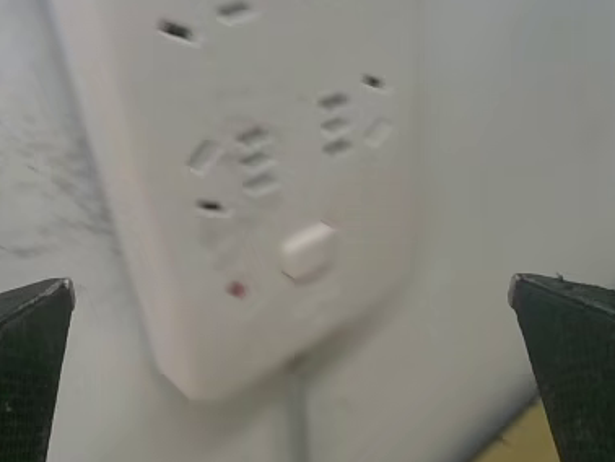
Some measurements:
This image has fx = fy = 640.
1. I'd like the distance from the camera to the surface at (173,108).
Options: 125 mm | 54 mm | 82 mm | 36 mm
125 mm
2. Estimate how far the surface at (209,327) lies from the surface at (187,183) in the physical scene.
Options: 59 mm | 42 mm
42 mm
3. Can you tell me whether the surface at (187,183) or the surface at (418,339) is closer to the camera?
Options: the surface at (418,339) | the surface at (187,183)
the surface at (187,183)
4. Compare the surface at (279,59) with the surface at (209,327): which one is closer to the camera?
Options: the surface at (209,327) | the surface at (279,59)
the surface at (279,59)
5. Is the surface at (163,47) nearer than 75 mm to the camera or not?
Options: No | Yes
No
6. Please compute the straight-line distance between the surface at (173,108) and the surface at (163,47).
12 mm.
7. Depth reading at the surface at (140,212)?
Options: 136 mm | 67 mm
136 mm
